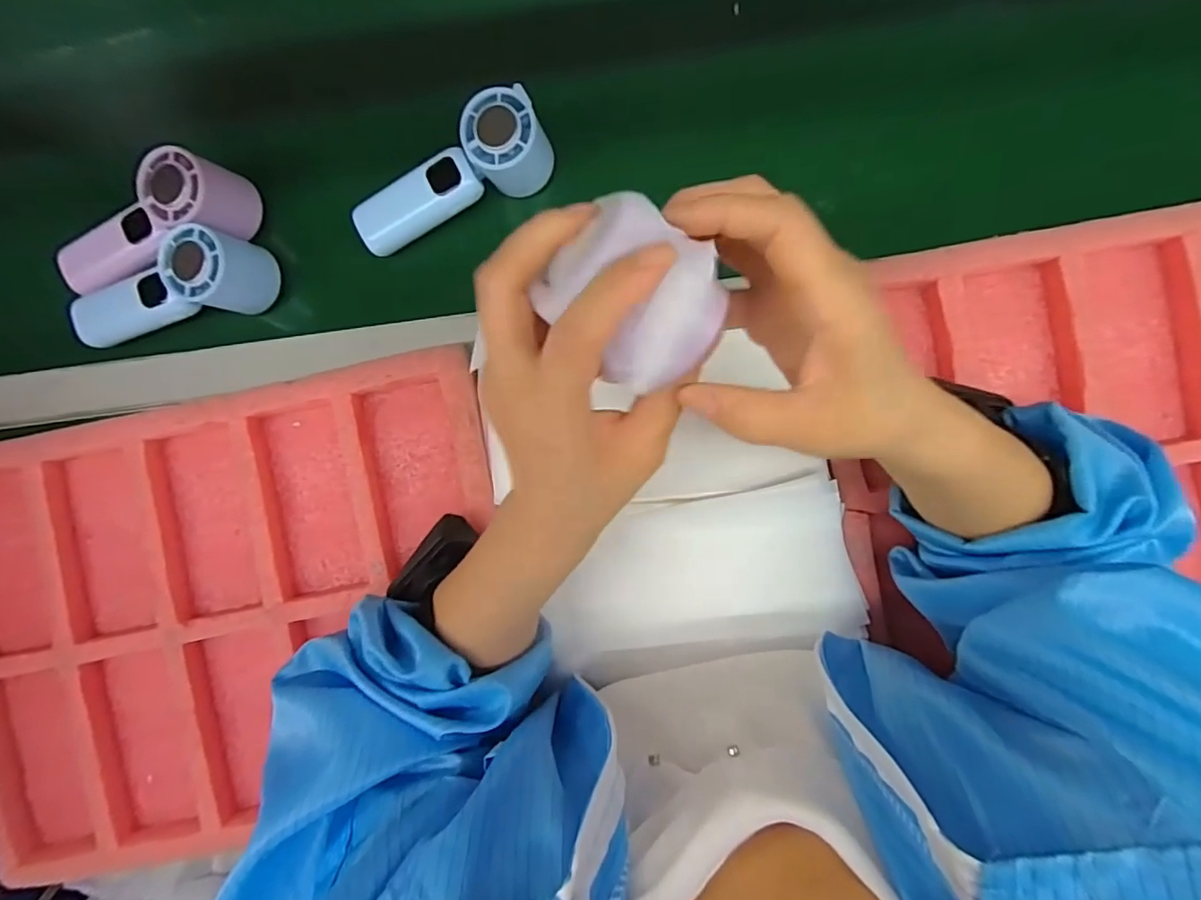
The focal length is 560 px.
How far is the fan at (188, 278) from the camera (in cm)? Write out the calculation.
Edge pixels: (70, 307), (277, 262)
Real span ≈ 15.8 cm
Apparent span = √((277 - 70)² + (307 - 262)²) = 212 px
Distance = focal length × real span / apparent span = 560 × 15.8 / 212 = 41.7 cm
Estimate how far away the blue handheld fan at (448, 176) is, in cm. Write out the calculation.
Edge pixels: (351, 218), (547, 135)
Real span ≈ 15.6 cm
Apparent span = √((547 - 351)² + (218 - 135)²) = 213 px
Distance = focal length × real span / apparent span = 560 × 15.6 / 213 = 41.0 cm
